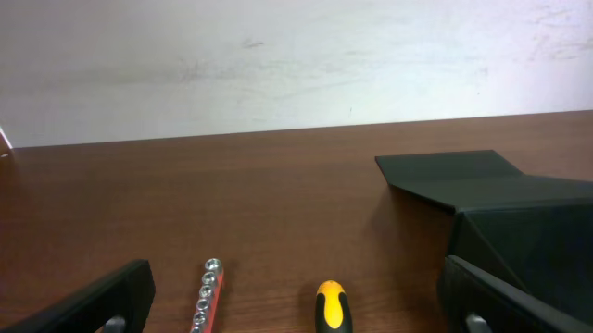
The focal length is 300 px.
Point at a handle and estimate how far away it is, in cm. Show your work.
Pixel: (332, 310)
Edges: (316, 306), (347, 306)
Span in the image = 347 - 316 = 31 px
Actual span ≈ 2.5 cm
Distance from the camera = focal length × actual span / span in the image = 300 × 2.5 / 31 = 24.2 cm
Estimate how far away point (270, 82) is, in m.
0.562
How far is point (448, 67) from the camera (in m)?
0.575
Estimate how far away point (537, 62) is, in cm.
58.2
